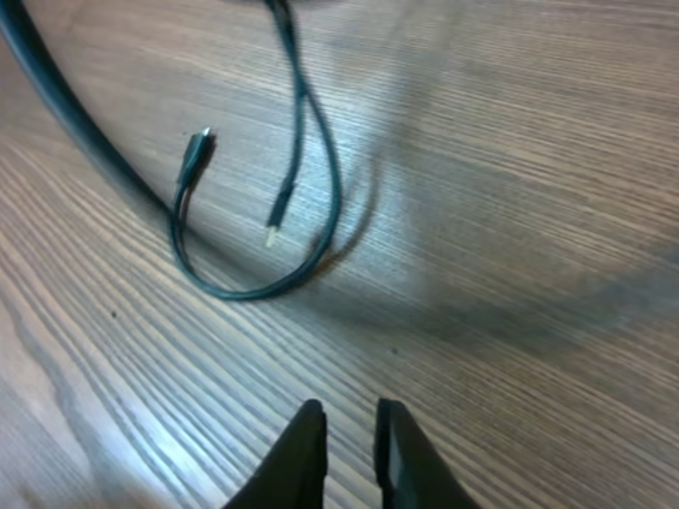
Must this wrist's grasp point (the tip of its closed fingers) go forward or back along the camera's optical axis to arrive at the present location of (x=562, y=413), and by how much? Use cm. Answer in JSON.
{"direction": "forward", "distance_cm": 9.5}

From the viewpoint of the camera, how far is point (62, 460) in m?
0.292

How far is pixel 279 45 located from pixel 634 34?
0.227m

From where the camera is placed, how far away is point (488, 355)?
210 mm

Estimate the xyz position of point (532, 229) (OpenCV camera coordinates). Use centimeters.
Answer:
(9.4, -1.2, 22.0)

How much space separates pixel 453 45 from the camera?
274 mm

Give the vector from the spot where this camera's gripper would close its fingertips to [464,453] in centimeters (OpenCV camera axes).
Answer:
(5.3, 5.3, 10.6)

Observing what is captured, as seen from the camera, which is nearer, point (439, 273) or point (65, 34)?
point (439, 273)

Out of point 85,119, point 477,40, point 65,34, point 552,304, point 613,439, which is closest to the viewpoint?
point 613,439

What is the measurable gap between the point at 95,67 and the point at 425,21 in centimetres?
31.4

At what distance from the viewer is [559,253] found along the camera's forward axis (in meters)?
0.211

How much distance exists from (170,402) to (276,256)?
0.348ft

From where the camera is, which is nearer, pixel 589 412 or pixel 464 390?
pixel 589 412

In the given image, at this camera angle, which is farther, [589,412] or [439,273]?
[439,273]

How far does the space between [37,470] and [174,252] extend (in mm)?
164

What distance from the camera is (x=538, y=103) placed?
0.785 ft

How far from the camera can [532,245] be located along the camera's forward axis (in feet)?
0.714

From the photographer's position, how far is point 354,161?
0.275 m

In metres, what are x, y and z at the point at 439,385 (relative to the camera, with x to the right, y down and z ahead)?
(0.047, 0.062, 0.214)

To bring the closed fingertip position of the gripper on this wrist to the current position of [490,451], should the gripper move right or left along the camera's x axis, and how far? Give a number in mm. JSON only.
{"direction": "right", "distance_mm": 63}

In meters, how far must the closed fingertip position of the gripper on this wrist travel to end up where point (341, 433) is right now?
0.142

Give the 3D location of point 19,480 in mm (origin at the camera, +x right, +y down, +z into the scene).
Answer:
(-208, 147, 302)

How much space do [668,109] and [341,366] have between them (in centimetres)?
20.3

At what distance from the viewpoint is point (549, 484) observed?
0.604ft

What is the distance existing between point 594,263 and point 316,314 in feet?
0.461

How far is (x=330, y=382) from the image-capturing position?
0.777 ft

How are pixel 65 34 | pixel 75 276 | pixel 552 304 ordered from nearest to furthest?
1. pixel 552 304
2. pixel 75 276
3. pixel 65 34
